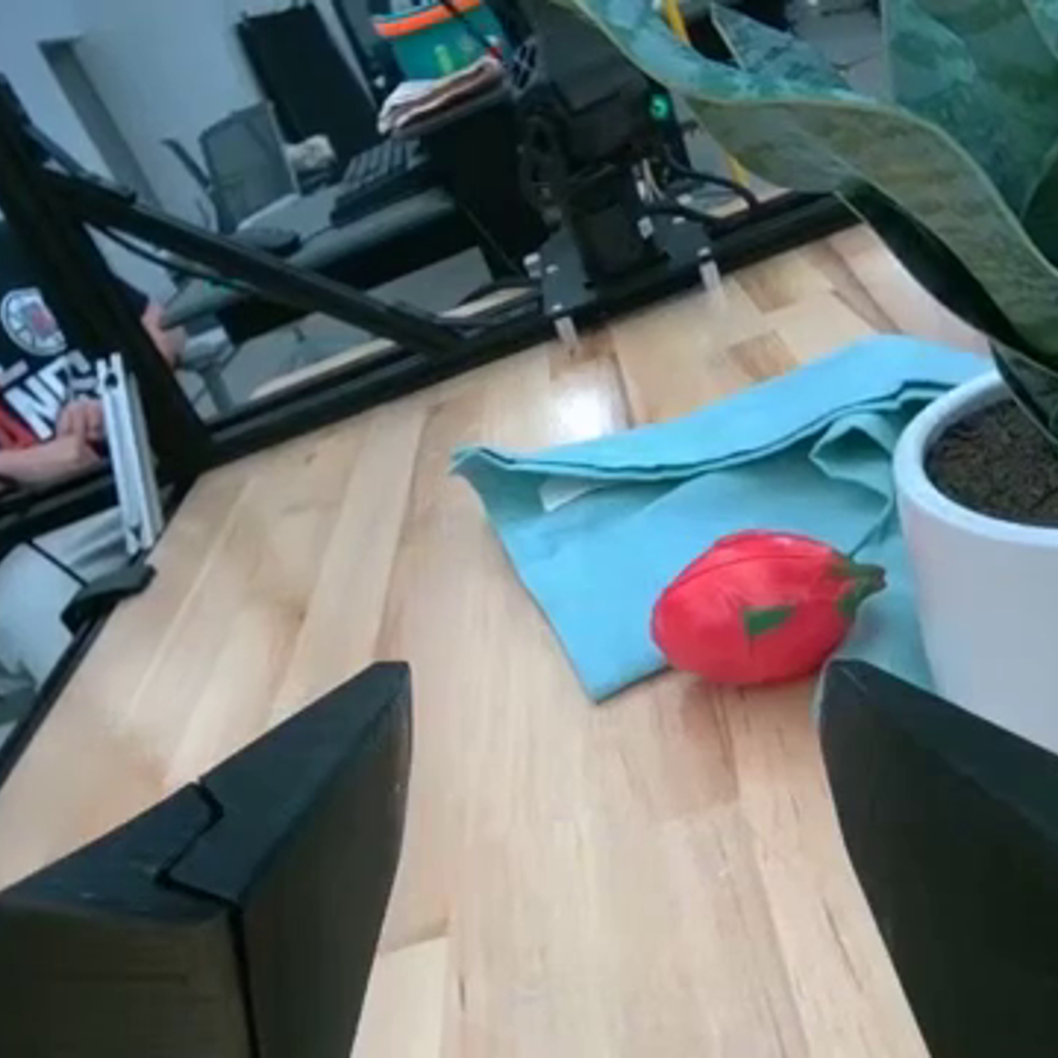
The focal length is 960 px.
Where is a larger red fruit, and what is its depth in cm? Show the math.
Location: (756, 612)
Edges: (656, 608), (856, 608)
Size in pixels = 856 − 656 = 200 px
Physical size ≈ 6.2 cm
Distance from the camera = focal length × physical size ÷ size in pixels = 960 × 6.2 ÷ 200 = 29.8 cm
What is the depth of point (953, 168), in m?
0.16
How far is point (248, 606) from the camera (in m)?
0.53
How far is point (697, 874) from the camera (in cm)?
26.7
